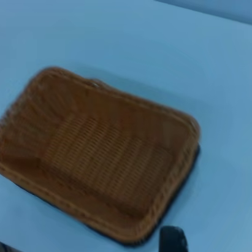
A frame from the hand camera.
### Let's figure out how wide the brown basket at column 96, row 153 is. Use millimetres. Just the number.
197

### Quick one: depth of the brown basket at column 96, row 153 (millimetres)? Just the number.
651

